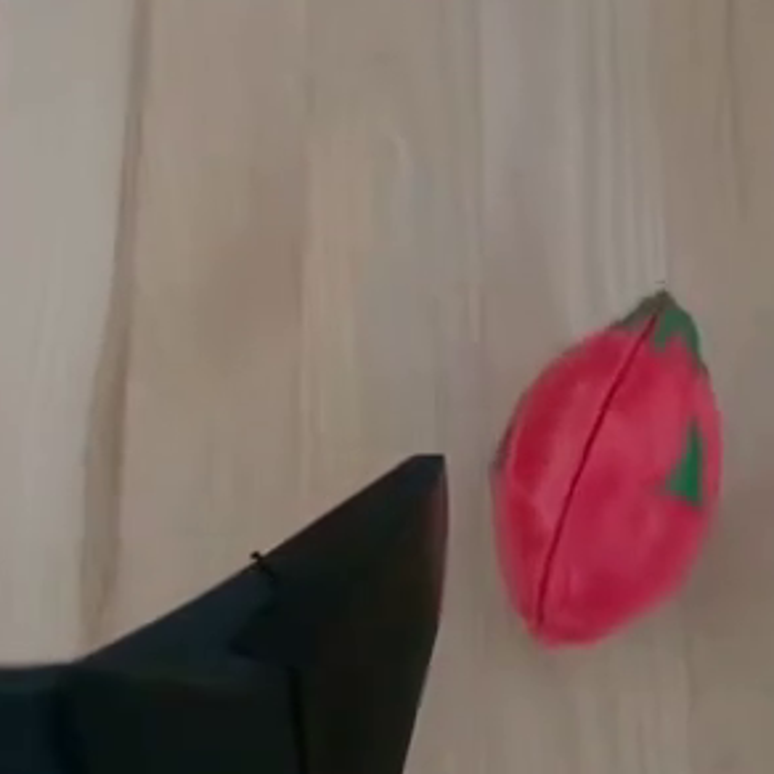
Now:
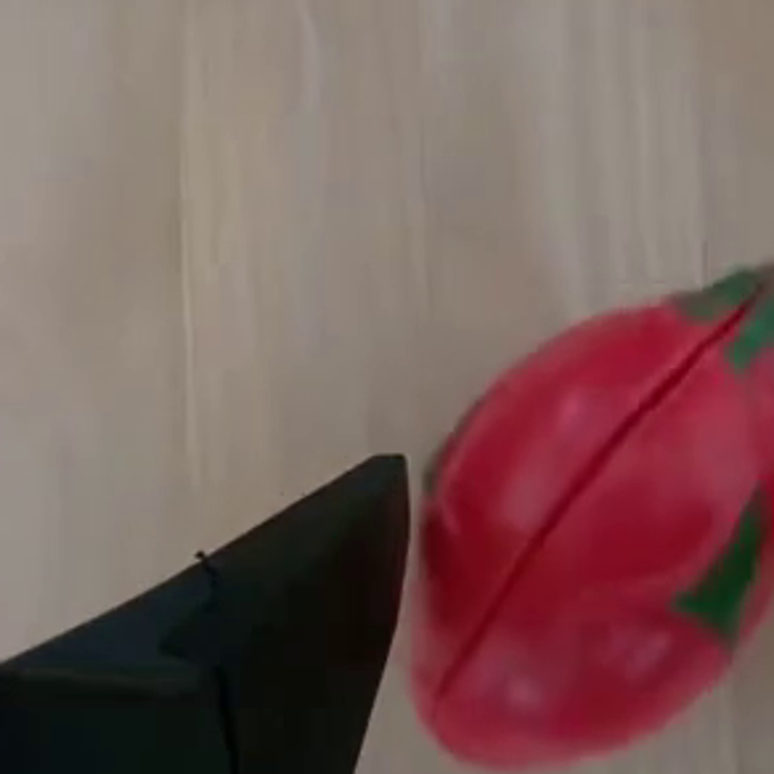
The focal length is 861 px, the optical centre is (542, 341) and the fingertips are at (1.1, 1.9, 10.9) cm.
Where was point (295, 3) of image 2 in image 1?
[391, 127]
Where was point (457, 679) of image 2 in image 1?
[548, 584]
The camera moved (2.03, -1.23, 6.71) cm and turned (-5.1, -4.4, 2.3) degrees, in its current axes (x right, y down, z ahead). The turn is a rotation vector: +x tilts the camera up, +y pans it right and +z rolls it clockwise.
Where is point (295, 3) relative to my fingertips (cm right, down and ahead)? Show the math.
In image 1: (391, 127)
Lens distortion: small
With the camera's turn undone = (391, 127) rotated by (5.1, 4.4, -2.3) degrees = (445, 51)
Parallax in x = 445 - 295 = 150 px
Pixels from centre = 445 - 542 = -97 px
Depth = (focal length * move right - pixels from centre * move ahead) / parallax = (861 * 2.03 - (-97) * 6.71) / 150 = (1747.83 - (-650.87)) / 150 = 2398.7 / 150 = 16.0 cm
Right of the camera = (x - centre x) * depth / focal length = (295 - 542) * 16.0 / 861 = -4.6 cm
Down from the camera = (y - centre y) * depth / focal length = (3 - 341) * 16.0 / 861 = -6.3 cm
From the fingertips = (right, down, depth) - fingertips = (-4.6, -6.3, 16.0) - (1.1, 1.9, 10.9) = (-5.7, -8.2, 5.1) cm
If I closed now, would that point be between the fingertips? no
